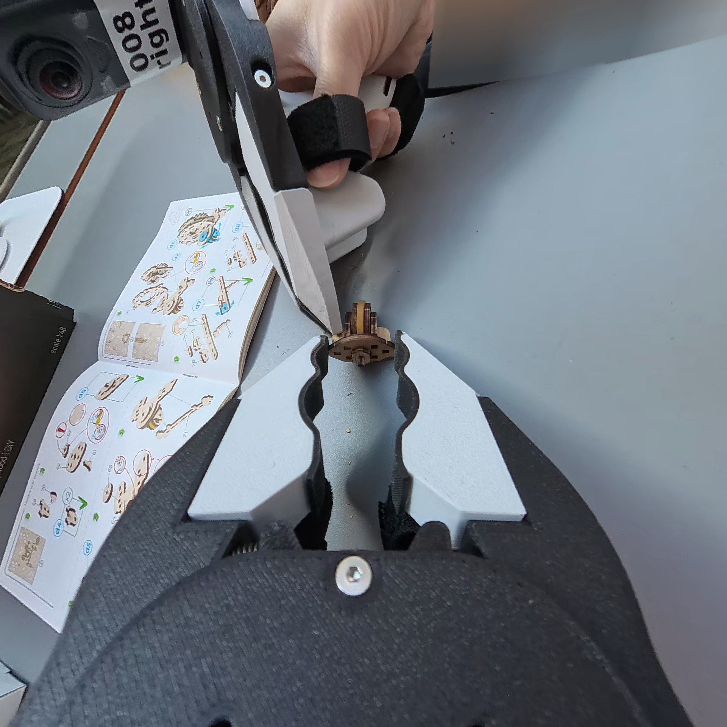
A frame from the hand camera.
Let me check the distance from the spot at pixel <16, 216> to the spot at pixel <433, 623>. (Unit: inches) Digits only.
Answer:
23.7
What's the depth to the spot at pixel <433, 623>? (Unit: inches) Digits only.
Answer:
1.8
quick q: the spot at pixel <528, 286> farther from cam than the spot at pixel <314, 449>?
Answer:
Yes
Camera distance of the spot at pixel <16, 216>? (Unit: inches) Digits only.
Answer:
15.1
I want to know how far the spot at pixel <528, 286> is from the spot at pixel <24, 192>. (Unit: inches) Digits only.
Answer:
24.8
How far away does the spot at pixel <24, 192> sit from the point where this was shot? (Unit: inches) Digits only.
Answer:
16.2
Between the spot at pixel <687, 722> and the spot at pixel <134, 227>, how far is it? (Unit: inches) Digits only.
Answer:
15.6
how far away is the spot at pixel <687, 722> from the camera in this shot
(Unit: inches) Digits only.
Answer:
1.6
